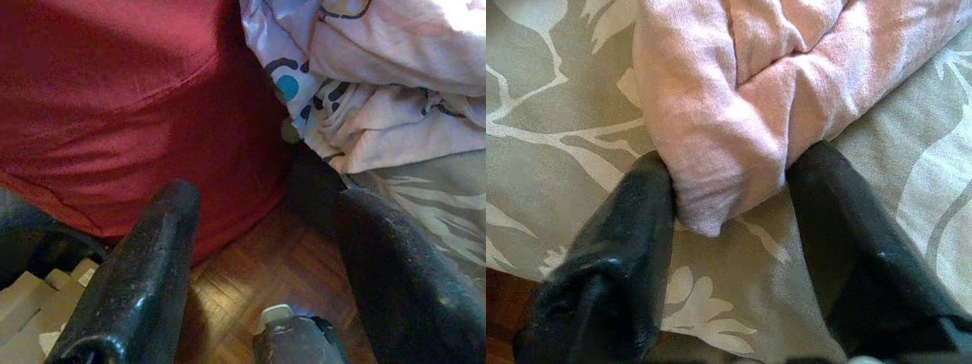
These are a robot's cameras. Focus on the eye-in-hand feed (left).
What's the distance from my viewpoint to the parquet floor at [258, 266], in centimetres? Depth: 67.3 centimetres.
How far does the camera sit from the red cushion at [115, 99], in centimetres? Estimated at 25.5 centimetres.
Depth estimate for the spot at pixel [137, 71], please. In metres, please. Roughly 0.249 metres from the viewpoint.
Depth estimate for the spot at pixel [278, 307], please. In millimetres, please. 347 millimetres from the camera.
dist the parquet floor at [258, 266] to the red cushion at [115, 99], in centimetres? I get 50.7 centimetres.
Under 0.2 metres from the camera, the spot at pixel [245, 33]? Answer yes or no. No.
